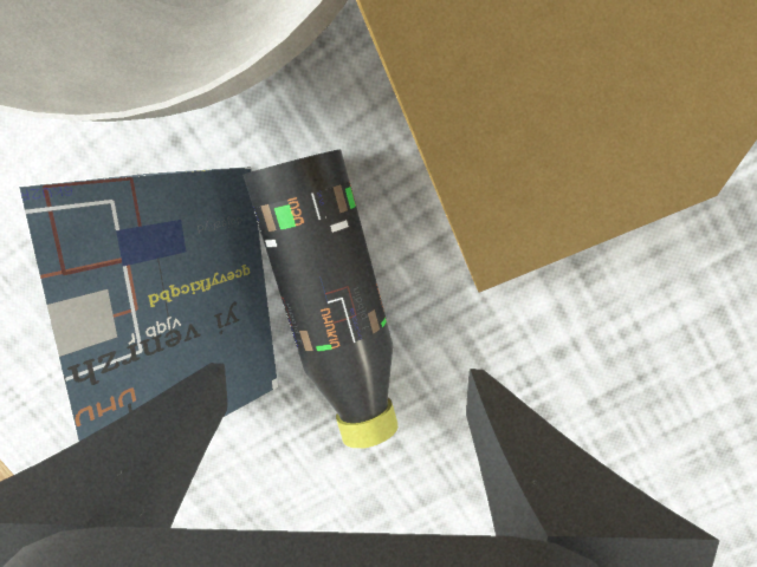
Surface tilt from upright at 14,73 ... 15 degrees
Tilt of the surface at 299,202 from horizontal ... 8 degrees
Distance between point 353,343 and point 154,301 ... 0.088 metres
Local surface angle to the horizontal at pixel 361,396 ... 25 degrees
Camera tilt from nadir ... 15 degrees
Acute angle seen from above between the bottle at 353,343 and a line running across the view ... 76 degrees
